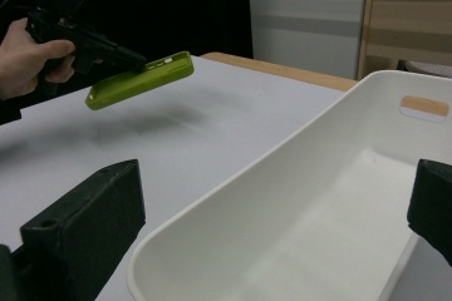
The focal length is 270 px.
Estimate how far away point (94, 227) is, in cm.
6.5
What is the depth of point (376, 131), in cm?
29.5
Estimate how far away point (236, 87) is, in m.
0.510
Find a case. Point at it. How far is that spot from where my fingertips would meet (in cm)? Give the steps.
Where the fingertips would meet: pixel (272, 166), depth ≈ 11.2 cm
Case: pixel (141, 82), depth ≈ 36.2 cm
Forward = object depth - fingertip depth = 36.2 - 11.2 = 25.0 cm
Right of the fingertips ≈ -15.4 cm
Down from the fingertips ≈ -9.7 cm
Distance = √(forward² + right² + down²) = √(25.0² + (-15.4)² + (-9.7)²) = 30.9 cm
